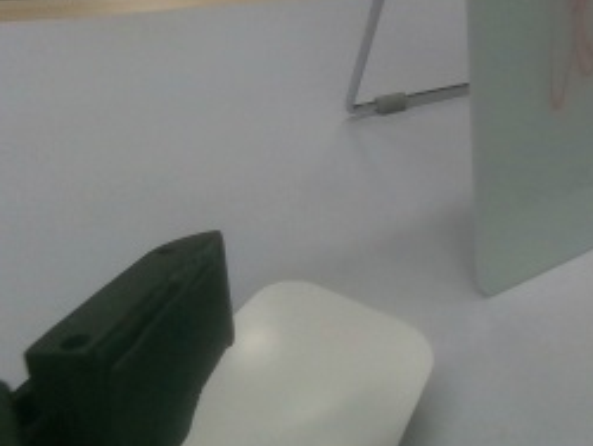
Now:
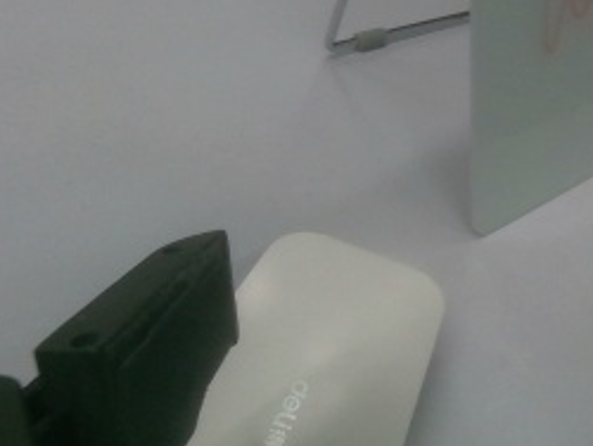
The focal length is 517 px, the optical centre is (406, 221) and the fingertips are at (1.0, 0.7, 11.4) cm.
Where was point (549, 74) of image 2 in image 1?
[557, 131]
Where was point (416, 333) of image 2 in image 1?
[399, 388]
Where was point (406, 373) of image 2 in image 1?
[385, 429]
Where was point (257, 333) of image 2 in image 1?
[233, 382]
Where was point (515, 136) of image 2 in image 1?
[521, 192]
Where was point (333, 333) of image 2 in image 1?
[311, 385]
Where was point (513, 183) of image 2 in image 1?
[521, 242]
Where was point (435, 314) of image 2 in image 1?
[422, 369]
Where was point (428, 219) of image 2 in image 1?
[431, 276]
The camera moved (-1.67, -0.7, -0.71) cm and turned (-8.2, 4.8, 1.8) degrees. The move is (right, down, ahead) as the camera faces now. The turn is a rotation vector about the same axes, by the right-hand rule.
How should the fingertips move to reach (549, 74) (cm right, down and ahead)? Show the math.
Same point in image 1: (557, 131)
Lens distortion: small
Without the rotation = (557, 131) rotated by (8.2, -4.8, -1.8) degrees = (511, 51)
Shift in x = 511 - 549 = -38 px
Pixels from centre = 511 - 406 = 105 px
Depth = (focal length * move right - pixels from centre * move ahead) / shift = (517 * (-1.67) - 105 * (-0.71)) / (-38) = (-863.39 - (-74.55)) / (-38) = -788.84 / (-38) = 20.8 cm
Right of the camera = (x - centre x) * depth / focal length = (549 - 406) * 20.8 / 517 = 5.8 cm
Down from the camera = (y - centre y) * depth / focal length = (74 - 221) * 20.8 / 517 = -5.9 cm
From the fingertips = (right, down, depth) - fingertips = (5.8, -5.9, 20.8) - (1.0, 0.7, 11.4) = (4.8, -6.6, 9.4) cm
If I closed now, would that point be between the fingertips? no
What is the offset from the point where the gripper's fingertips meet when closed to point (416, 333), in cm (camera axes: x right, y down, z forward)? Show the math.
Same point in image 1: (399, 388)
Lens distortion: small
Without the rotation = (399, 388) rotated by (8.2, -4.8, -1.8) degrees = (360, 311)
Shift in x = 360 - 416 = -56 px
Pixels from centre = 360 - 406 = -46 px
Depth = (focal length * move right - pixels from centre * move ahead) / shift = (517 * (-1.67) - (-46) * (-0.71)) / (-56) = (-863.39 - 32.66) / (-56) = -896.05 / (-56) = 16.0 cm
Right of the camera = (x - centre x) * depth / focal length = (416 - 406) * 16.0 / 517 = 0.3 cm
Down from the camera = (y - centre y) * depth / focal length = (333 - 221) * 16.0 / 517 = 3.5 cm
From the fingertips = (right, down, depth) - fingertips = (0.3, 3.5, 16.0) - (1.0, 0.7, 11.4) = (-0.7, 2.8, 4.6) cm
If I closed now, would that point be between the fingertips? no
